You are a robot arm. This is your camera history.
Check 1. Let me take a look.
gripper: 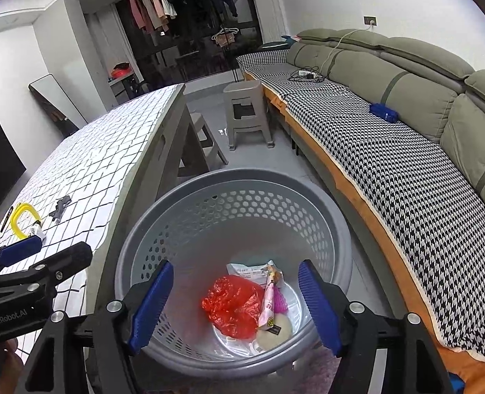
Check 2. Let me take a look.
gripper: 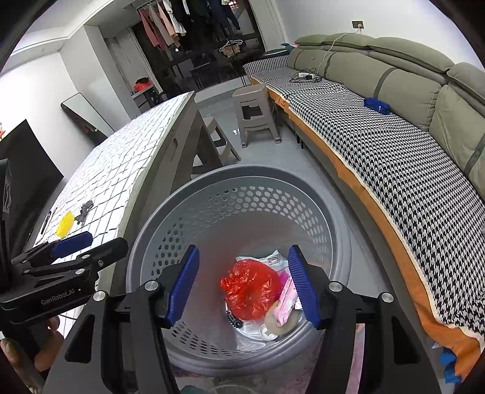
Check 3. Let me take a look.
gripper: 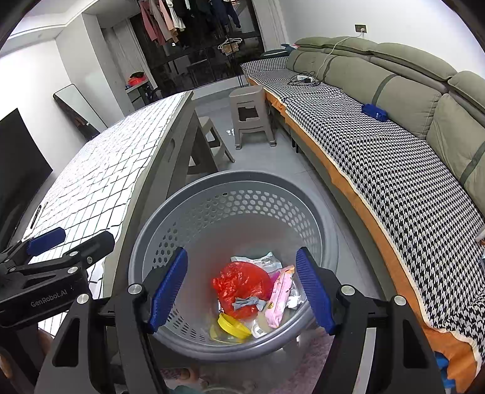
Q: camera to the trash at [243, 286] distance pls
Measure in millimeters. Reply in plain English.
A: I'd say 353 mm.
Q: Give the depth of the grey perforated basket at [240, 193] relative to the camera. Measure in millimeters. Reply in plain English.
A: I'd estimate 324 mm.
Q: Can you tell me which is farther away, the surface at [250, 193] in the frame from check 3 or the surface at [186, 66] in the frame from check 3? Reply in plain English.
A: The surface at [186, 66] in the frame from check 3 lies farther out.
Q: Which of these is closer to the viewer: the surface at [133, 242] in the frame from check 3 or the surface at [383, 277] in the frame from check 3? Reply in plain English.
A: Closer: the surface at [133, 242] in the frame from check 3
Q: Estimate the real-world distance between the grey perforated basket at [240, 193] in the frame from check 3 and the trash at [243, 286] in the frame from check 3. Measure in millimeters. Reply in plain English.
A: Around 186 mm.
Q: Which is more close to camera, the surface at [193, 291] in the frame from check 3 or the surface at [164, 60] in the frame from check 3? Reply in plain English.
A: The surface at [193, 291] in the frame from check 3, I think.
